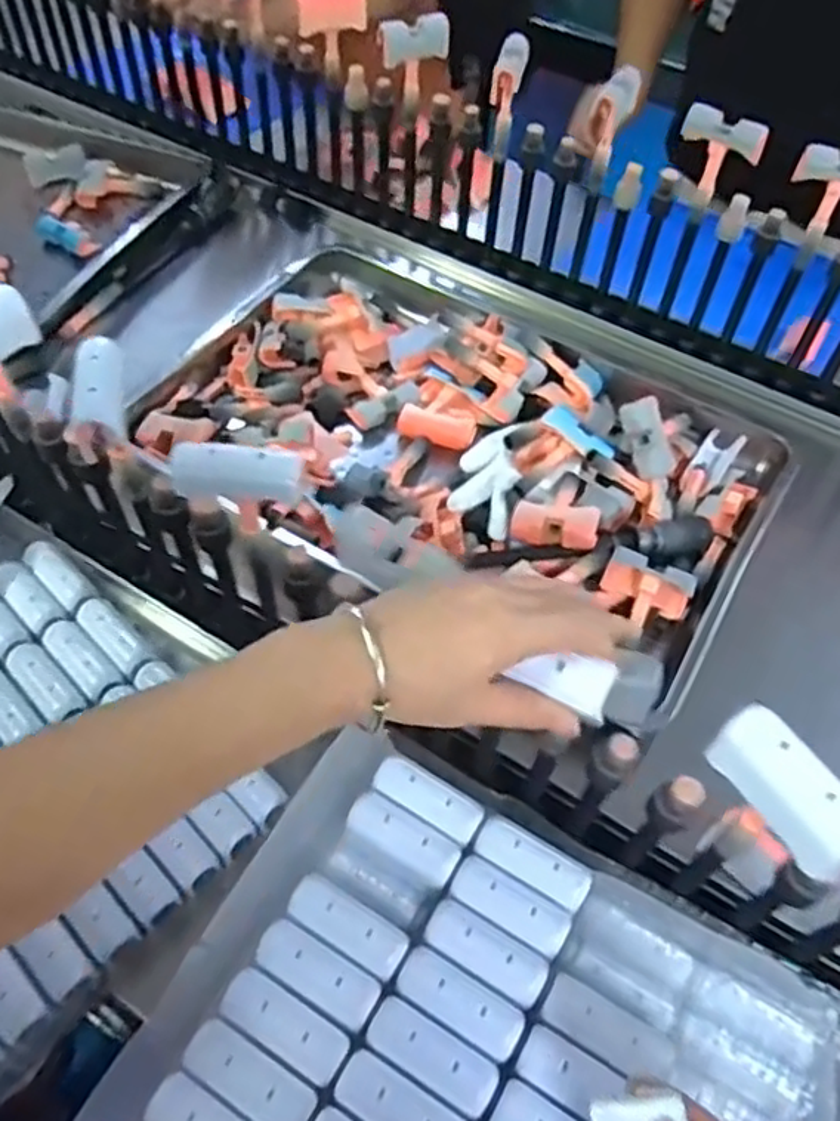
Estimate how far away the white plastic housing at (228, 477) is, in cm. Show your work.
Opposite edges: (168, 468), (303, 477)
Real size ≈ 7.9 cm
Apparent size = sqrt((303 - 168)^2 + (477 - 468)^2) = 135 px
Focal length ≈ 840 px
Depth = focal length * real size / apparent size = 840 * 7.9 / 135 = 49.2 cm
